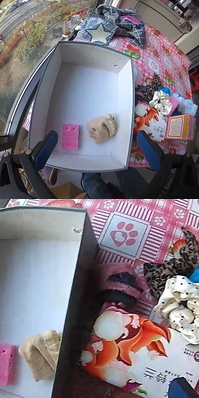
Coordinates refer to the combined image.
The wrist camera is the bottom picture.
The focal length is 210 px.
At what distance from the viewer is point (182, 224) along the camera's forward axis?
0.332 m

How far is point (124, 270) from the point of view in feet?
0.963

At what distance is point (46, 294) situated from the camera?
34.0 cm

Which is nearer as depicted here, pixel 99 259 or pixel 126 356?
pixel 126 356

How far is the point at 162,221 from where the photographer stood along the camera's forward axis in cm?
33.7

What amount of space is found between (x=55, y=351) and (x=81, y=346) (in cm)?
4.3

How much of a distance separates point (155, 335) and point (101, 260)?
0.154 meters

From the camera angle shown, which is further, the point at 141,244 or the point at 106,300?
the point at 141,244

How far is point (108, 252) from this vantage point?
342 mm

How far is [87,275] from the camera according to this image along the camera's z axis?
0.293 metres

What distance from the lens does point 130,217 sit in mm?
346

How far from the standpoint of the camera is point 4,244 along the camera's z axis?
1.211 feet

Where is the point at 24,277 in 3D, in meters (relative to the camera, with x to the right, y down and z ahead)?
(-0.127, -0.038, 0.351)

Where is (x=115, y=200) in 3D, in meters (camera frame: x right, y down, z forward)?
(0.032, -0.178, 0.356)

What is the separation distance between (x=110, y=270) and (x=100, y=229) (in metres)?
0.101

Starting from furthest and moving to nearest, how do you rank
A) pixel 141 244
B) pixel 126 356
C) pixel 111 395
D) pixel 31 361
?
pixel 141 244 → pixel 111 395 → pixel 31 361 → pixel 126 356

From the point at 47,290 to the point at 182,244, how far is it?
23.4 cm
